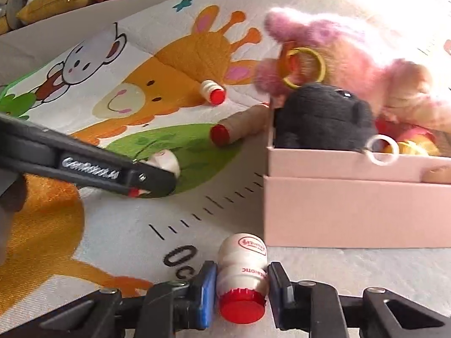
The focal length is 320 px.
If someone behind the camera can't find the pink plush, should I say check to the right or left of the small white bottle at (242, 283)? right
Viewing this photo on a small screen that starts at the top and scrolls down, which of the red cap at (242, 306) or the pink plush comes into view first? the pink plush
A tray lid slides in from the camera's right side. Which is hidden last: the pink plush or the small white bottle at (242, 283)? the small white bottle
Would the red cap at (242, 306) need a longer hook than the pink plush to pull it in to the camera? no
If a grayscale depth render shows close things white and distant things black, which would be whiter, the small white bottle at (242, 283) or the pink plush? the small white bottle
